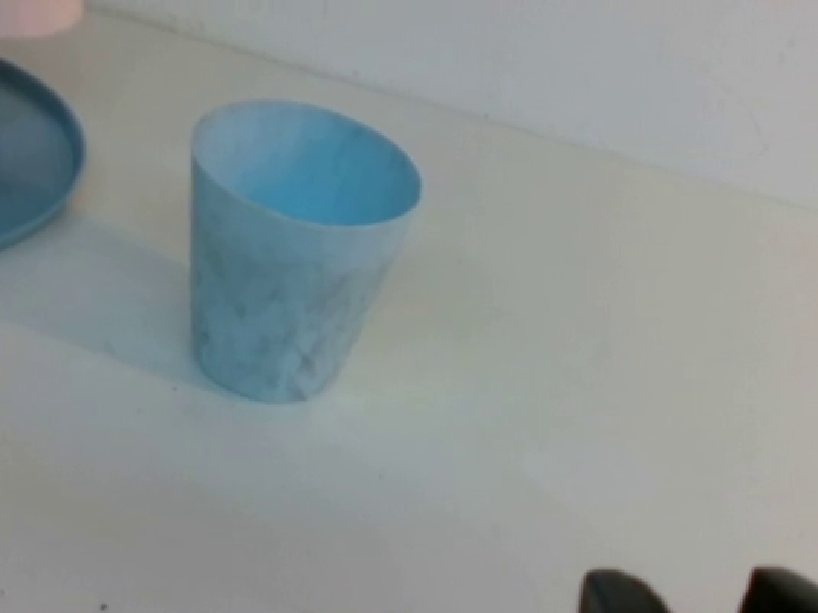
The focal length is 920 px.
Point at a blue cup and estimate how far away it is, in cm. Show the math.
Position in the image: (305, 197)
Edge pixels: (301, 399), (308, 105)
Size in pixels = √((308 - 301)² + (399 - 105)²) = 294 px
Actual size ≈ 10.9 cm
Distance from the camera = focal length × actual size / size in pixels = 920 × 10.9 / 294 = 34.1 cm
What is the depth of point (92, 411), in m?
0.329
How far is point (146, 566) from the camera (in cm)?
28.9
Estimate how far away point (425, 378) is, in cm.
38.8
